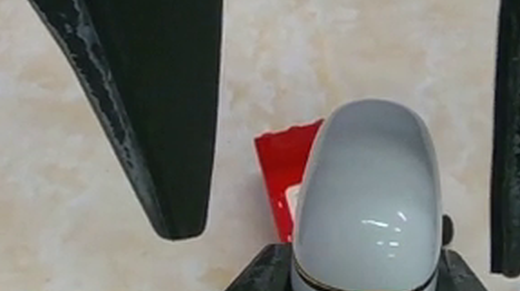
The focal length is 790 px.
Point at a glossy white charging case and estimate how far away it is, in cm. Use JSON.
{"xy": [361, 252], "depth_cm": 11.0}
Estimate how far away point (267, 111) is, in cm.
49.7
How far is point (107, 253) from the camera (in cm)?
43.9
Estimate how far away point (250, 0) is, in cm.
56.9
